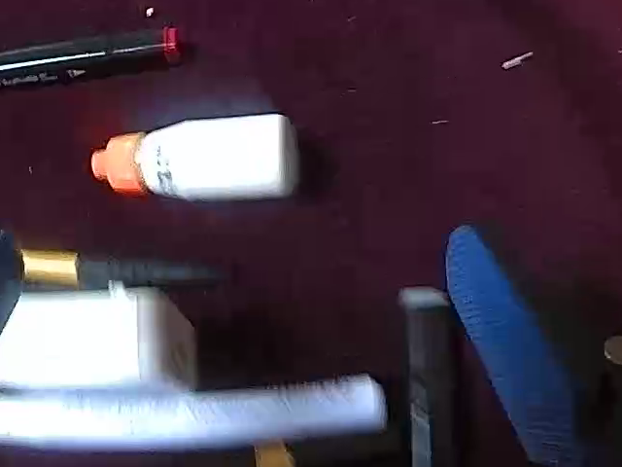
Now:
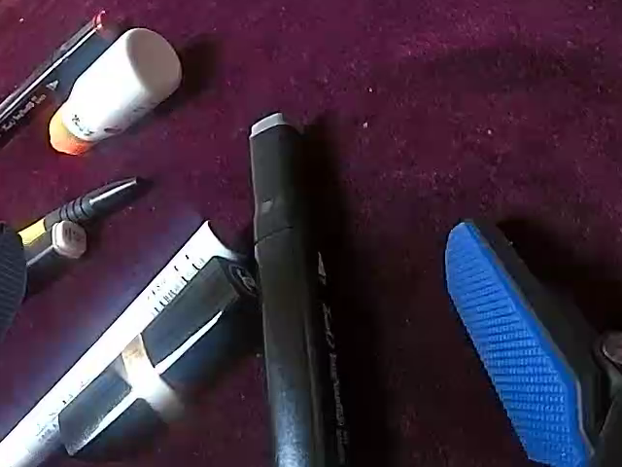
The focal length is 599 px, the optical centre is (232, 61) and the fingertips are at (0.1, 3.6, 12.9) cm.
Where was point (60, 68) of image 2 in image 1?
[95, 62]
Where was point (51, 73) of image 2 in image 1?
[79, 60]
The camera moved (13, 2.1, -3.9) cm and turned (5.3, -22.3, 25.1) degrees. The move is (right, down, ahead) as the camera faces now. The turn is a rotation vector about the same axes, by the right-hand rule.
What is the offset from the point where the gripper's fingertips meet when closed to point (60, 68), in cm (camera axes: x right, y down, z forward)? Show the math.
Match in image 1: (95, 62)
Lens distortion: small
With the camera's turn undone = (95, 62) rotated by (-5.3, 22.3, -25.1) degrees = (350, 123)
Disparity in x = 350 − 60 = 290 px
Pixels from centre = 350 − 232 = 118 px
Depth = (focal length × move right − pixels from centre × move ahead) / disparity = (599 × 13 − 118 × (-3.9)) / 290 = (7787 − (-460.2)) / 290 = 8247.2 / 290 = 28.4 cm
Right of the camera ≈ -8.4 cm
Down from the camera ≈ 0.4 cm
From the fingertips = (right, down, depth) − fingertips = (-8.4, 0.4, 28.4) − (0.1, 3.6, 12.9) = (-8.5, -3.2, 15.5) cm
Would the fingertips close on that exact spot? no
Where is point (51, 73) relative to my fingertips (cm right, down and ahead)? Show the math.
Match in image 1: (79, 60)
Lens distortion: small
With the camera's turn undone = (79, 60) rotated by (-5.3, 22.3, -25.1) degrees = (334, 128)
Disparity in x = 334 − 51 = 283 px
Pixels from centre = 334 − 232 = 102 px
Depth = (focal length × move right − pixels from centre × move ahead) / disparity = (599 × 13 − 102 × (-3.9)) / 283 = (7787 − (-397.8)) / 283 = 8184.8 / 283 = 28.9 cm
Right of the camera ≈ -9.0 cm
Down from the camera ≈ 0.6 cm
From the fingertips = (right, down, depth) − fingertips = (-9.0, 0.6, 28.9) − (0.1, 3.6, 12.9) = (-9.1, -3.0, 16.0) cm
Would the fingertips close on that exact spot? no
